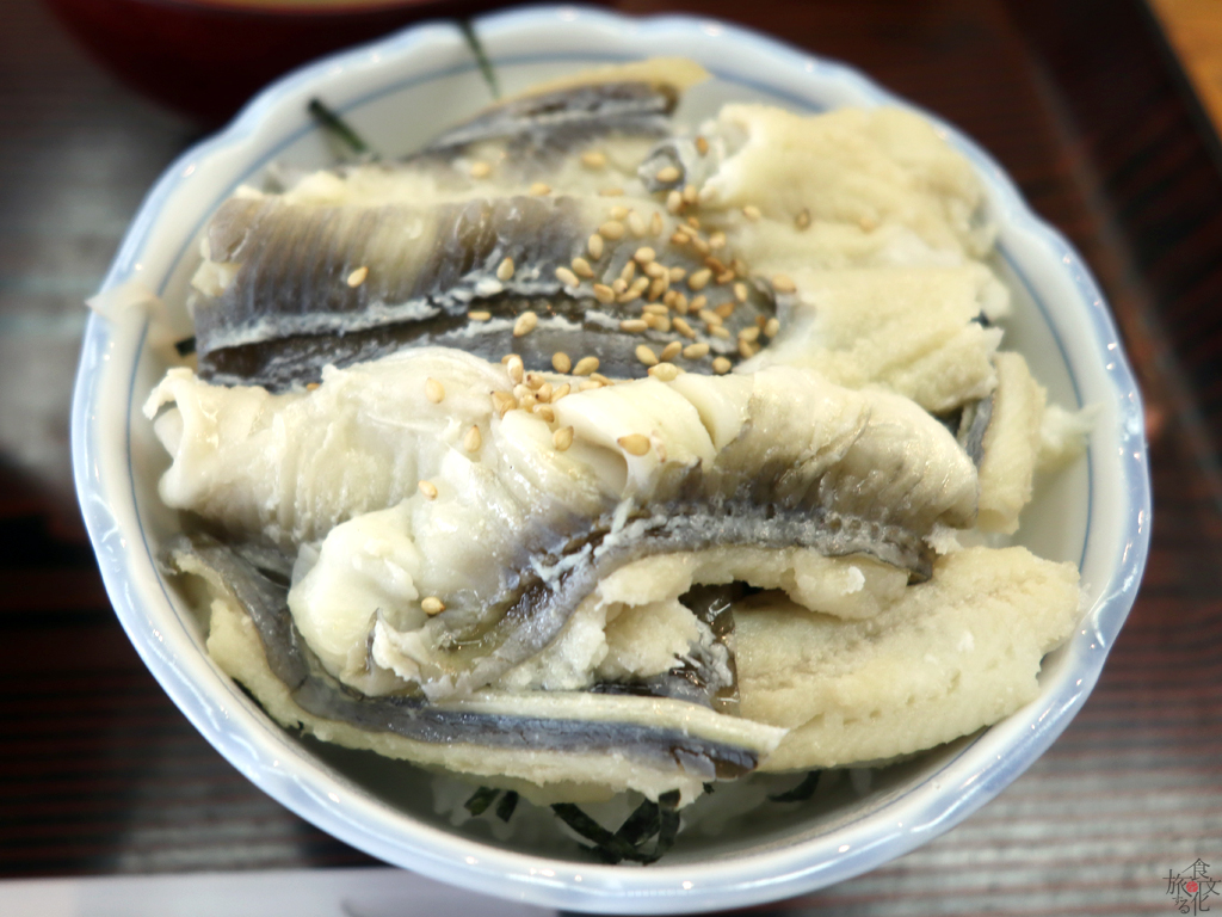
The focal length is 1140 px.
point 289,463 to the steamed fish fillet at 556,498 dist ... 34 millimetres.
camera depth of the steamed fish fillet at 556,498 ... 121 millimetres.
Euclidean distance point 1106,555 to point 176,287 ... 130 millimetres.
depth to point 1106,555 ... 145 millimetres.
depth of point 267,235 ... 144 millimetres.
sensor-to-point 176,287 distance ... 159 millimetres.
